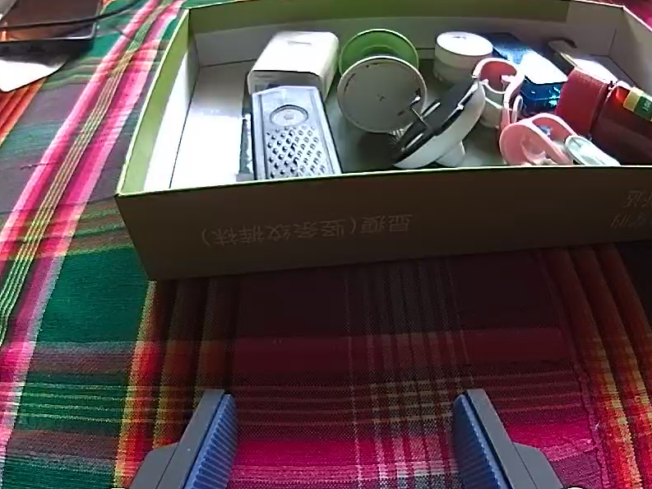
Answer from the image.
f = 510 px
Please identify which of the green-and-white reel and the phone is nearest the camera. The green-and-white reel.
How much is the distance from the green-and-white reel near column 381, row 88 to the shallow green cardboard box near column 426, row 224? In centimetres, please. 6.9cm.
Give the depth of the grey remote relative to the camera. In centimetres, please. 16.2cm.
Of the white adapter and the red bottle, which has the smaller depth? The red bottle.
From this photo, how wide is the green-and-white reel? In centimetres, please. 3.2cm.
